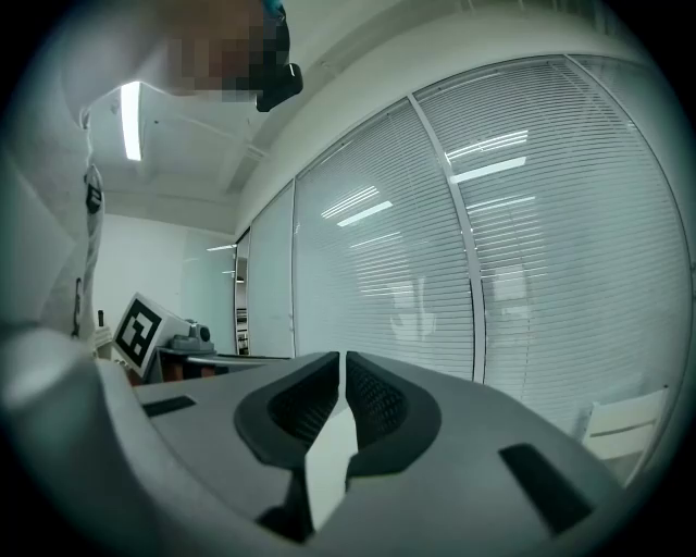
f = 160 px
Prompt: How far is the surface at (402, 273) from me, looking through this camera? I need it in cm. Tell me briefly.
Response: The camera is 65.3 centimeters from the surface at (402, 273).

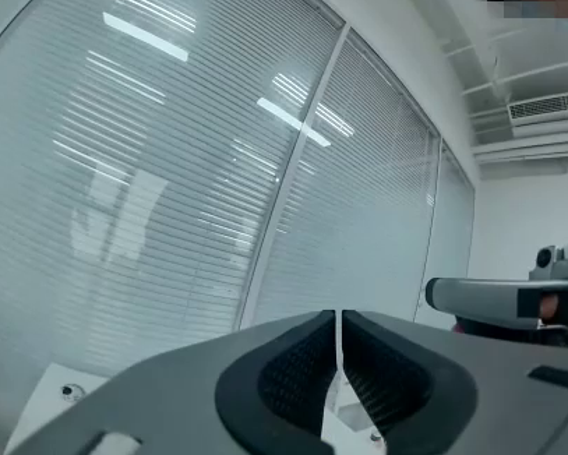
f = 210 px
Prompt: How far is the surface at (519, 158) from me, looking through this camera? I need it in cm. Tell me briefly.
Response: The camera is 121.2 centimeters from the surface at (519, 158).

